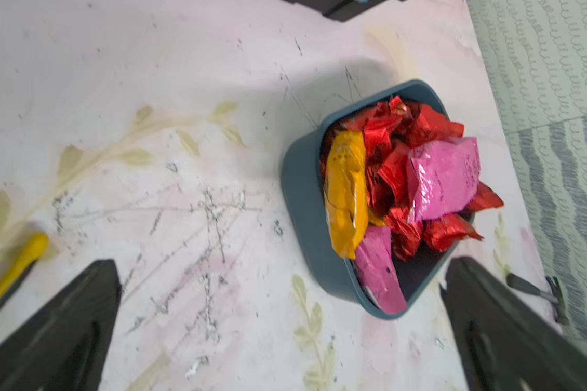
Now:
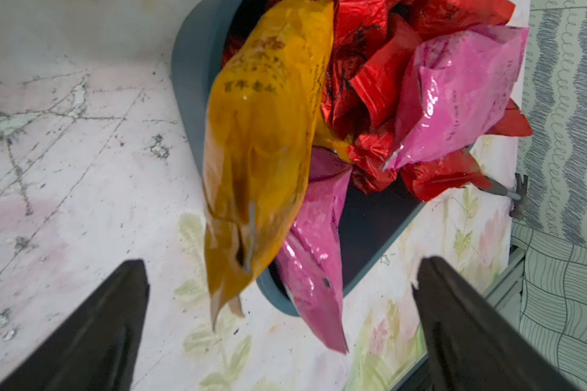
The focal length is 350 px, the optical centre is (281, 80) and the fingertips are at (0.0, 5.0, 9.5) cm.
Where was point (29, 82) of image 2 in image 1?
[223, 189]
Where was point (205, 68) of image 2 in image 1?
[313, 166]
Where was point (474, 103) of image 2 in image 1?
[450, 179]
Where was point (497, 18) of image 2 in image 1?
[456, 133]
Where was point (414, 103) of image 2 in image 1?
[414, 180]
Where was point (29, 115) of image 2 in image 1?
[223, 206]
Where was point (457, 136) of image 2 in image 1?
[446, 200]
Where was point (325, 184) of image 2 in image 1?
[377, 228]
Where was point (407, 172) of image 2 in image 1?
[426, 234]
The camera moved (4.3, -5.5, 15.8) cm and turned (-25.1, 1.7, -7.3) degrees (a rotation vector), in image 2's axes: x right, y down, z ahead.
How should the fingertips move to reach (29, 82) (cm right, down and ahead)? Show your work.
Match in image 1: (223, 189)
Lens distortion: small
Without the rotation = (223, 189) rotated by (25.1, -1.7, 7.3) degrees = (211, 24)
Shift in x = 211 - 29 = 182 px
Pixels from centre = 211 - 281 = -70 px
Depth = (focal length * move right - pixels from centre * move ahead) / shift = (350 * 4.3 - (-70) * 15.8) / 182 = (1505 - (-1106)) / 182 = 2611 / 182 = 14.3 cm
Right of the camera = (x - centre x) * depth / focal length = (29 - 281) * 14.3 / 350 = -10.3 cm
Down from the camera = (y - centre y) * depth / focal length = (82 - 80) * 14.3 / 350 = 0.1 cm
Offset = (right, down, depth) - fingertips = (-10.3, 0.1, 14.3) - (0.0, 5.0, 9.5) = (-10.3, -4.9, 4.8) cm
If I closed now, would that point be between the fingertips? no
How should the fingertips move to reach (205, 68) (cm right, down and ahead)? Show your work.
Match in image 1: (313, 166)
Lens distortion: small
Without the rotation = (313, 166) rotated by (25.1, -1.7, 7.3) degrees = (301, 13)
Shift in x = 301 - 205 = 96 px
Pixels from centre = 301 - 281 = 20 px
Depth = (focal length * move right - pixels from centre * move ahead) / shift = (350 * 4.3 - 20 * 15.8) / 96 = (1505 - 316) / 96 = 1189 / 96 = 12.4 cm
Right of the camera = (x - centre x) * depth / focal length = (205 - 281) * 12.4 / 350 = -2.7 cm
Down from the camera = (y - centre y) * depth / focal length = (68 - 80) * 12.4 / 350 = -0.4 cm
Offset = (right, down, depth) - fingertips = (-2.7, -0.4, 12.4) - (0.0, 5.0, 9.5) = (-2.7, -5.4, 2.9) cm
If I closed now, would that point be between the fingertips? no
